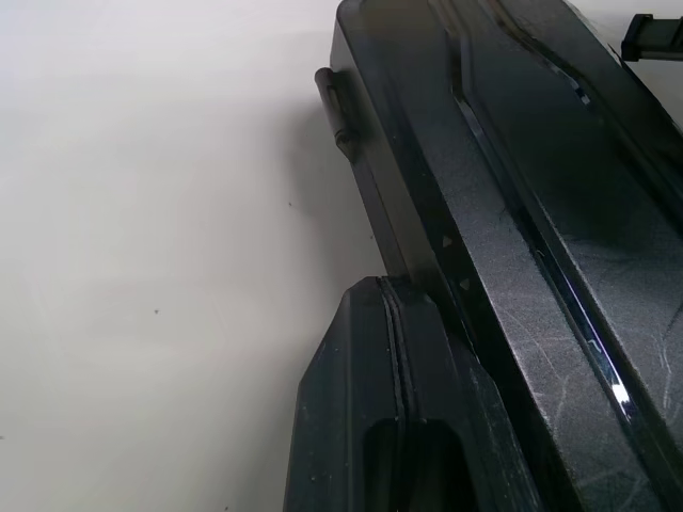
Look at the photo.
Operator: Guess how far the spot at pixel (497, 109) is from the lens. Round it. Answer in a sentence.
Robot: The camera is separated from the spot at pixel (497, 109) by 10 centimetres.
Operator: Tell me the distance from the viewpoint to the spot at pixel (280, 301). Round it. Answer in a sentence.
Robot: The spot at pixel (280, 301) appears at a camera distance of 11 centimetres.
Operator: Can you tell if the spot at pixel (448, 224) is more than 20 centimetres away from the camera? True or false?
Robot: False.
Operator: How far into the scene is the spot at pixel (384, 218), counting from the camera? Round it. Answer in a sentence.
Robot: From where the picture was taken, the spot at pixel (384, 218) is about 10 centimetres away.
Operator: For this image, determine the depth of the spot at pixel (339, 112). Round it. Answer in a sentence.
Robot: Seen from the camera, the spot at pixel (339, 112) lies at a depth of 12 centimetres.
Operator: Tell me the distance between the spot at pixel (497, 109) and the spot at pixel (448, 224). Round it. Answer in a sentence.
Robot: distance from the spot at pixel (497, 109) to the spot at pixel (448, 224) is roughly 4 centimetres
